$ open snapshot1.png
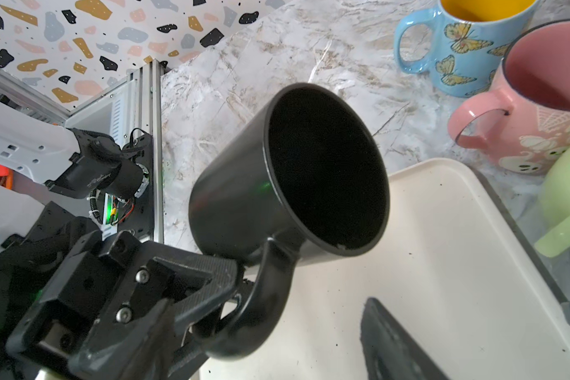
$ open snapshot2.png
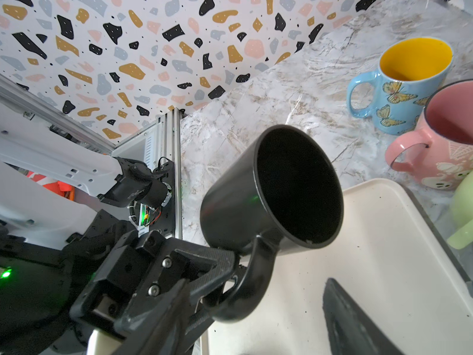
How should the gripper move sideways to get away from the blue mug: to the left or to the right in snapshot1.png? left
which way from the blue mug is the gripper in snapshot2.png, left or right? left
